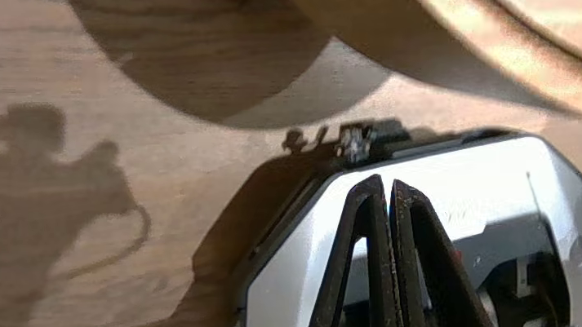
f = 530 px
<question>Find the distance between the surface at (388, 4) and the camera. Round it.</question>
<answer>Looks like 20 cm.</answer>
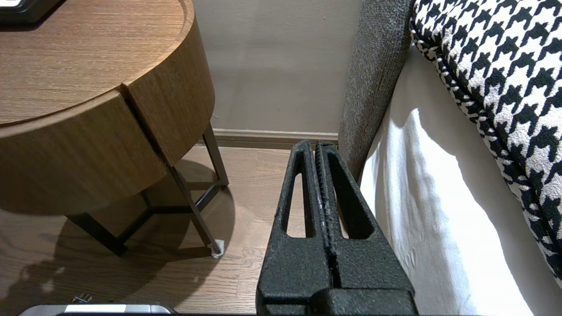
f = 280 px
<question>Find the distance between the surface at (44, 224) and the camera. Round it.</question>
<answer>Looks like 86 cm.</answer>
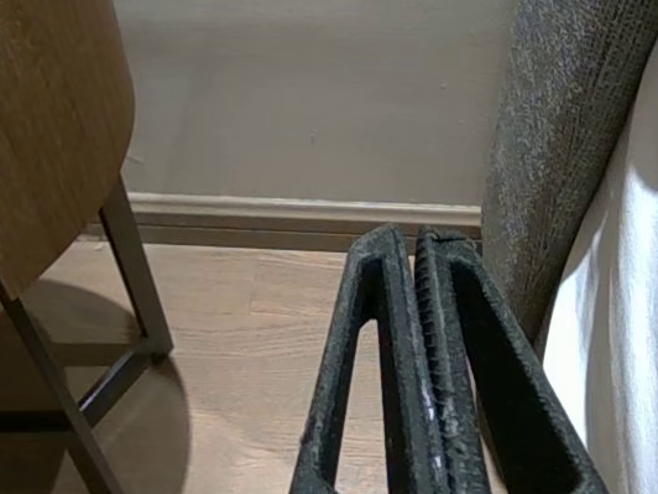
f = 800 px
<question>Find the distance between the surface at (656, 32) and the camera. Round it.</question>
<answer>Looks like 34 cm.</answer>
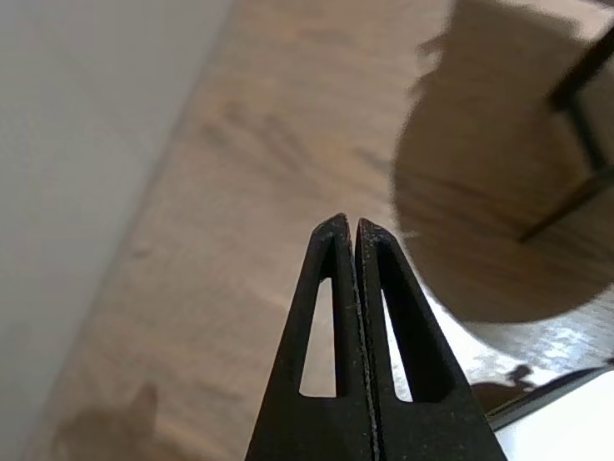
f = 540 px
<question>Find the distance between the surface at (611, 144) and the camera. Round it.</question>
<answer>Looks like 79 cm.</answer>
